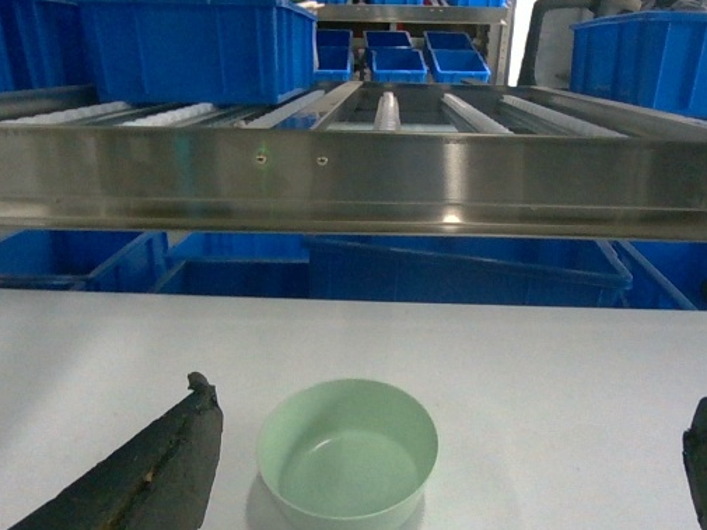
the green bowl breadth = 11.9 cm
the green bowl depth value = 41.1 cm
